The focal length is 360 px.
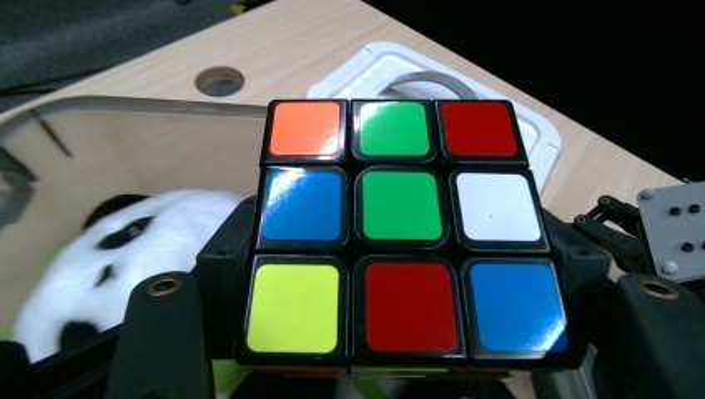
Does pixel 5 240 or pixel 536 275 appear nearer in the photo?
pixel 536 275

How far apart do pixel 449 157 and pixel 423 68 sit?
1.212 feet

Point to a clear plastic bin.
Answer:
(125,103)

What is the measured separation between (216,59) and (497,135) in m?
0.383

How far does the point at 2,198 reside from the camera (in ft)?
0.490

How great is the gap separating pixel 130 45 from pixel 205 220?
5.039 feet

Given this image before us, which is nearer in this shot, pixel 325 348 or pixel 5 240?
pixel 325 348

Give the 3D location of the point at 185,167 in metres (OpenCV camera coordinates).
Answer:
(-0.091, -0.018, 0.195)

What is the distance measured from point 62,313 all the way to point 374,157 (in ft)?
0.440

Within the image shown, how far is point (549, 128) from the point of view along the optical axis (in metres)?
0.383

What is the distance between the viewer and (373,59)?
0.412m

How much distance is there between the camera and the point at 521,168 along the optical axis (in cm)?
8.4

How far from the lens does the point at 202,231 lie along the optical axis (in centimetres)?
14.9

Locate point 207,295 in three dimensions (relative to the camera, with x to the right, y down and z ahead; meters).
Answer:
(-0.029, 0.019, 0.073)

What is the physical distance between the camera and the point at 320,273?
7.2 cm

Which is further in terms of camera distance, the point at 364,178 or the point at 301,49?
the point at 301,49

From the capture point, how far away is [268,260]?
0.074m

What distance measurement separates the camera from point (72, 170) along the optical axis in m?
0.177

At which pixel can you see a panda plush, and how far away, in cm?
(125, 250), 14.2 cm
